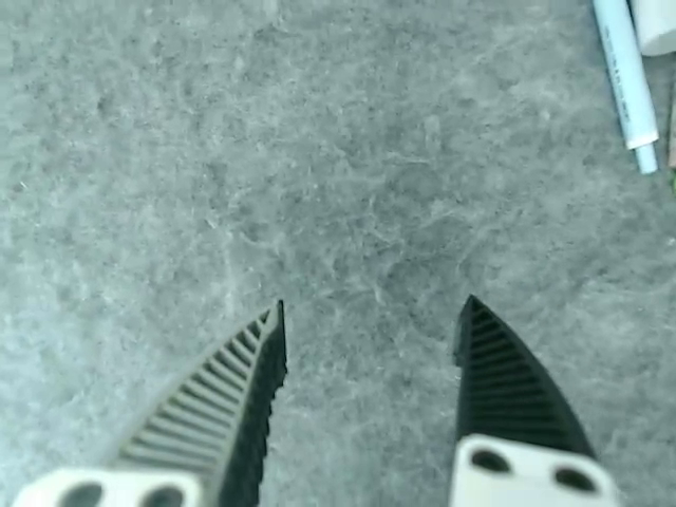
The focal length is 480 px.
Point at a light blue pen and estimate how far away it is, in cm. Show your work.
Pixel: (625, 74)
Endpoints: (613, 88), (647, 80)
Size in pixels = sqrt((647 - 613)^2 + (88 - 80)^2) = 35 px
Real size ≈ 1.3 cm
Depth = focal length * real size / size in pixels = 480 * 1.3 / 35 = 17.8 cm
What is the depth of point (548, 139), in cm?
17.8
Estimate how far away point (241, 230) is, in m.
0.17
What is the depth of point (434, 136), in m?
0.18
